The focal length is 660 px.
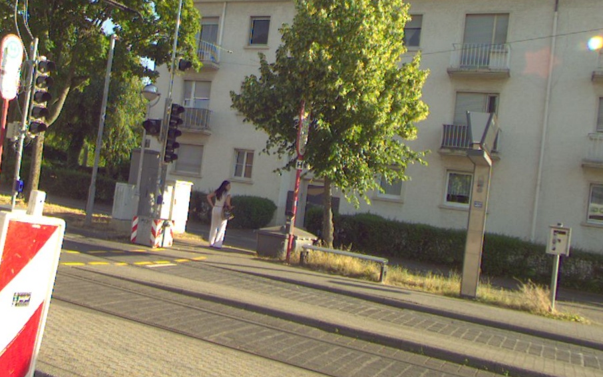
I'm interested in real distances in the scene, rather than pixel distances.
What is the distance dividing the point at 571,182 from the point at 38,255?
19786mm

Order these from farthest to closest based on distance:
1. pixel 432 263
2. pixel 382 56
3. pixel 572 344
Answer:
pixel 432 263 > pixel 382 56 > pixel 572 344

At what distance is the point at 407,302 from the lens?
12171 mm

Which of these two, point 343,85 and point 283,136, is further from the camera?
point 283,136

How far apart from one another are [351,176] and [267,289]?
4870 millimetres

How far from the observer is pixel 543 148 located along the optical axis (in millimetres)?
25233

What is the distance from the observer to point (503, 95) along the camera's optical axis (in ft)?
84.8

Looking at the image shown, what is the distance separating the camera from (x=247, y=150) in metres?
29.2

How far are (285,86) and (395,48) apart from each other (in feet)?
9.67

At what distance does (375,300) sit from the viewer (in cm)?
1224

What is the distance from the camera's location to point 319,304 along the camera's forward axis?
1099 cm

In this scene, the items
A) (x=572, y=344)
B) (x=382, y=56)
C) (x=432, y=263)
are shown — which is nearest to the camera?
(x=572, y=344)

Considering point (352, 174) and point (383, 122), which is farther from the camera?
point (352, 174)

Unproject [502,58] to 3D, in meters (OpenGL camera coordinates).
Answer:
(7.24, 4.62, -25.90)

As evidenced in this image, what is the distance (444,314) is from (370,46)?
5.42 metres

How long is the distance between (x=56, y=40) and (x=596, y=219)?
21993mm

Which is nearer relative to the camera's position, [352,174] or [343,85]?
[343,85]

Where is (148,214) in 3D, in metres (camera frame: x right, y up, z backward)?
(-3.91, -0.67, -16.45)

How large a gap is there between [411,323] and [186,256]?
220 inches

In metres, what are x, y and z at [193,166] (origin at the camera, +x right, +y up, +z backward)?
(-5.04, 0.96, -30.11)

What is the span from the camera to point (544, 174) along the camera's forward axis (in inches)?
993

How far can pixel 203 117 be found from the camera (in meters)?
29.1

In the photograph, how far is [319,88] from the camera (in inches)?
599
